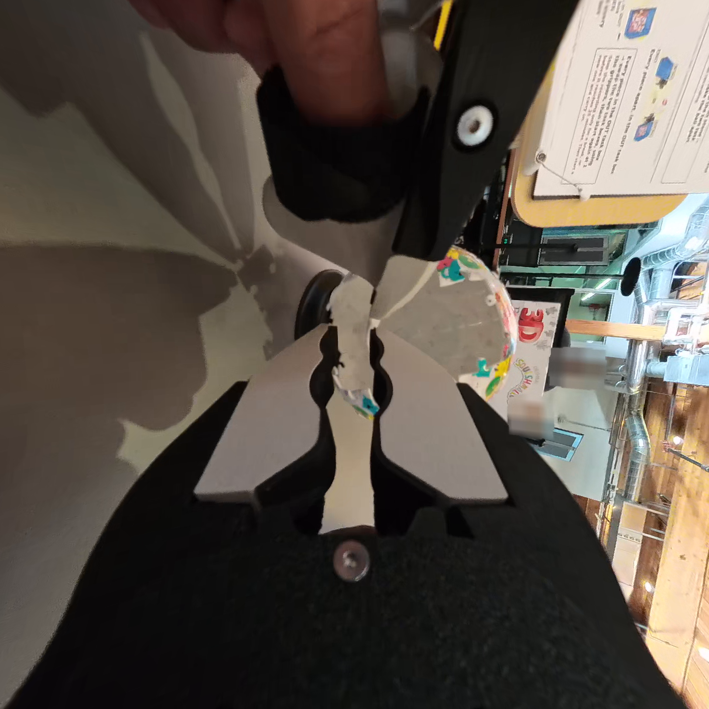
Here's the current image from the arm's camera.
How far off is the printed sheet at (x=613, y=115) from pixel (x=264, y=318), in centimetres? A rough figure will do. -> approximately 47 centimetres
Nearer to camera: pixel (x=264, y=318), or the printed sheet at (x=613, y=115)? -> pixel (x=264, y=318)
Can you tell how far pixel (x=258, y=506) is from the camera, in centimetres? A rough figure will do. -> approximately 6 centimetres
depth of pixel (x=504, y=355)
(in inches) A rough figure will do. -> approximately 6 inches
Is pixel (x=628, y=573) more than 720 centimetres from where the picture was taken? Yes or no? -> no
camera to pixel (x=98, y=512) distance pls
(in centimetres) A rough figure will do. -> approximately 11 centimetres
